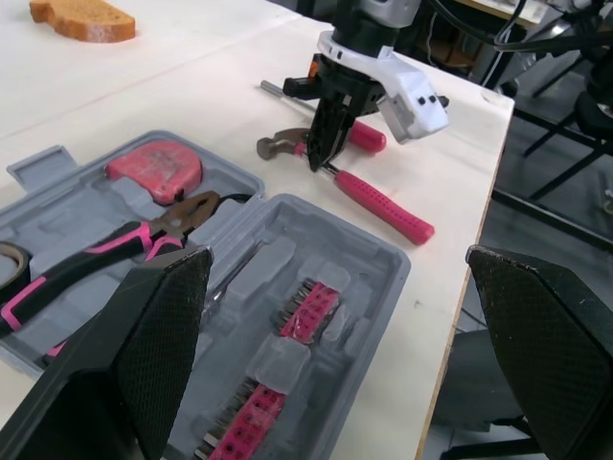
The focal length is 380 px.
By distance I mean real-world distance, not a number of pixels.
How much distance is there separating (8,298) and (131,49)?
36.7 cm

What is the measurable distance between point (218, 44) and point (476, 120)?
1.228 feet

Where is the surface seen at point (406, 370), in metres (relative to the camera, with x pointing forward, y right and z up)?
(0.244, 0.062, -0.091)

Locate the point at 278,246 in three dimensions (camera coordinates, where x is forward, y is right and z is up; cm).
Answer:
(27.2, -2.3, -1.2)

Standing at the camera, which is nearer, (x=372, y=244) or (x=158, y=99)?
(x=372, y=244)

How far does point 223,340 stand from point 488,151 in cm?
41.0

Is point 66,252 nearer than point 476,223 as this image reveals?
Yes

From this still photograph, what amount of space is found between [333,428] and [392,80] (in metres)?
0.231

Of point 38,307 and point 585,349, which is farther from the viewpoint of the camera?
point 38,307

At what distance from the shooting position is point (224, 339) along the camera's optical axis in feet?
0.727

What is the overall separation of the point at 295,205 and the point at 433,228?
122mm

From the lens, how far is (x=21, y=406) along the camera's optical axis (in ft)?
0.172

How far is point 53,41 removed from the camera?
43.6 centimetres

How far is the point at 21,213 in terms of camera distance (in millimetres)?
245

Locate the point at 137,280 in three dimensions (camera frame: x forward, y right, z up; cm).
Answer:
(7.2, -3.3, -1.0)

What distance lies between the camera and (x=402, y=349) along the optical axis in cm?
25.4

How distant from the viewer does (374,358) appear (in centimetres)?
24.4

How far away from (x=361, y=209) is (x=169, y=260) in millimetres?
272

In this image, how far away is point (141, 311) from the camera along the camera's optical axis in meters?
0.064

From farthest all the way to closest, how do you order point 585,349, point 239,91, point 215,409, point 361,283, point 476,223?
point 239,91 > point 476,223 > point 361,283 > point 215,409 > point 585,349

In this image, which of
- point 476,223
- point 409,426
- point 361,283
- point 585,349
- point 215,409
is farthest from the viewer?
point 476,223

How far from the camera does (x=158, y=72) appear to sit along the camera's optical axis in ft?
1.438

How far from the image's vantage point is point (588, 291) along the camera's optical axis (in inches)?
2.72
